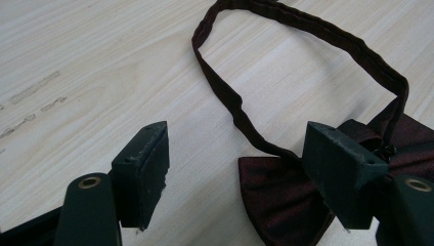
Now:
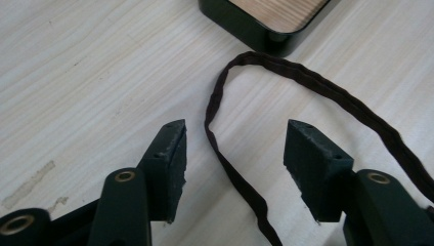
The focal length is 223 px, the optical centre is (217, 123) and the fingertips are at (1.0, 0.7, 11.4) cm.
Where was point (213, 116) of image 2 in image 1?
[202, 43]
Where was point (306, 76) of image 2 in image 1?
[286, 13]
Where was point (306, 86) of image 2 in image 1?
[287, 24]
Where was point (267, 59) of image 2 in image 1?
[252, 1]
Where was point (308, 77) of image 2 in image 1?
[288, 13]
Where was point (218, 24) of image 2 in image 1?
out of view
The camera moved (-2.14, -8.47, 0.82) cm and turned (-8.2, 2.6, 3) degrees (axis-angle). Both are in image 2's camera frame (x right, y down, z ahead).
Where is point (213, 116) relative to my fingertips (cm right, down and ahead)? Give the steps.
In image 1: (202, 43)
Lens distortion: small
Corrected for the turn = (202, 43) rotated by (8.2, -2.6, -3) degrees = (185, 6)
Disparity in y = 6 - 116 = -110 px
Pixels from centre = 6 - 123 = -117 px
Depth = (focal length × move down - pixels from centre × move ahead) / disparity = (223 × (-8.47) - (-117) × 0.82) / (-110) = (-1888.81 - (-95.94)) / (-110) = -1792.87 / (-110) = 16.3 cm
Right of the camera = (x - centre x) × depth / focal length = (213 - 217) × 16.3 / 223 = -0.3 cm
Down from the camera = (y - centre y) × depth / focal length = (116 - 123) × 16.3 / 223 = -0.5 cm
From the fingertips = (right, down, depth) - fingertips = (-0.3, -0.5, 16.3) - (1.0, 0.7, 11.4) = (-1.3, -1.2, 4.9) cm
Would closing now pinch that exact spot? no
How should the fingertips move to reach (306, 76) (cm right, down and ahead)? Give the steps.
In image 1: (286, 13)
Lens distortion: small
Corrected for the turn = (286, 13) rotated by (8.2, -2.6, -3) degrees = (273, -32)
Disparity in y = -32 - 76 = -108 px
Pixels from centre = -32 - 123 = -155 px
Depth = (focal length × move down - pixels from centre × move ahead) / disparity = (223 × (-8.47) - (-155) × 0.82) / (-108) = (-1888.81 - (-127.1)) / (-108) = -1761.71 / (-108) = 16.3 cm
Right of the camera = (x - centre x) × depth / focal length = (306 - 217) × 16.3 / 223 = 6.5 cm
Down from the camera = (y - centre y) × depth / focal length = (76 - 123) × 16.3 / 223 = -3.4 cm
From the fingertips = (right, down, depth) - fingertips = (6.5, -3.4, 16.3) - (1.0, 0.7, 11.4) = (5.5, -4.1, 4.9) cm
Would closing now pinch that exact spot? no
